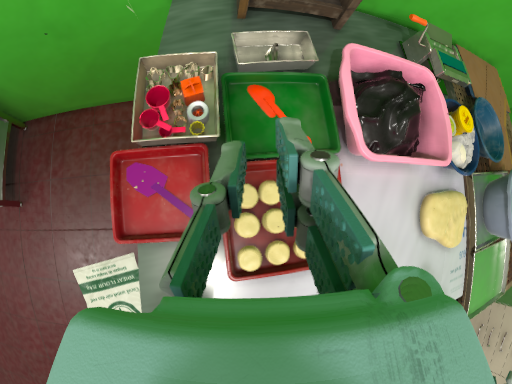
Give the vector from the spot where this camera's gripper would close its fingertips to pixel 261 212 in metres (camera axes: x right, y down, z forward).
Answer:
(0.009, 0.057, 0.401)

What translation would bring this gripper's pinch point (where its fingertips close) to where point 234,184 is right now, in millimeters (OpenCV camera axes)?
(-12, 10, -29)

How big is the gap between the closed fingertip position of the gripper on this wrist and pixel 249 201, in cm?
37.1

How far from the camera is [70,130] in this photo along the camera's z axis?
3.747 feet

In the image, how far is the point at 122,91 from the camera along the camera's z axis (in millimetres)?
1092

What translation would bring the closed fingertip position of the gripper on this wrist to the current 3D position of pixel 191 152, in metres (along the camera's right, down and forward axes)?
(-0.141, -0.072, 0.380)

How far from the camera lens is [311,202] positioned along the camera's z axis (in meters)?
0.089

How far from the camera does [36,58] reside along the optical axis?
2.004ft

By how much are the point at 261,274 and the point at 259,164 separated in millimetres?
231

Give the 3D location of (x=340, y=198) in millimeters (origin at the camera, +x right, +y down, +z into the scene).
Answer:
(24, 2, 68)

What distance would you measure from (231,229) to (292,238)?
0.137 m

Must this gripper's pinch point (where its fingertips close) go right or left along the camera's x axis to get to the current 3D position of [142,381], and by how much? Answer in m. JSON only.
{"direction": "left", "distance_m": 0.020}

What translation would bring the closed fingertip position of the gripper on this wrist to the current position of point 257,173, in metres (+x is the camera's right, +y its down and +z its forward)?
(0.000, -0.028, 0.406)

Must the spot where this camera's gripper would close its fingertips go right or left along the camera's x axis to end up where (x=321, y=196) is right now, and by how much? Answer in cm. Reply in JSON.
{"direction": "right", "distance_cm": 1.8}

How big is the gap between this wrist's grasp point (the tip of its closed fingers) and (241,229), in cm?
37.4

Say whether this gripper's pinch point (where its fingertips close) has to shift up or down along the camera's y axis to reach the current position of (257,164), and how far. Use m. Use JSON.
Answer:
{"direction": "up", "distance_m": 0.045}

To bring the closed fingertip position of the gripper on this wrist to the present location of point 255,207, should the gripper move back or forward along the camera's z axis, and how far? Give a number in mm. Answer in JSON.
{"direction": "forward", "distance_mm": 400}

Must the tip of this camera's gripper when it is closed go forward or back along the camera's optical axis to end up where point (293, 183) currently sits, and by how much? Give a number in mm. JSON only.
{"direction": "back", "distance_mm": 30}

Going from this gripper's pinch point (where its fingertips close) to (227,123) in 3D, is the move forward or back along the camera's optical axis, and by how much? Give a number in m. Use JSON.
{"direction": "forward", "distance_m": 0.376}

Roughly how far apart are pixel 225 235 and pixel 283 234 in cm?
13.1
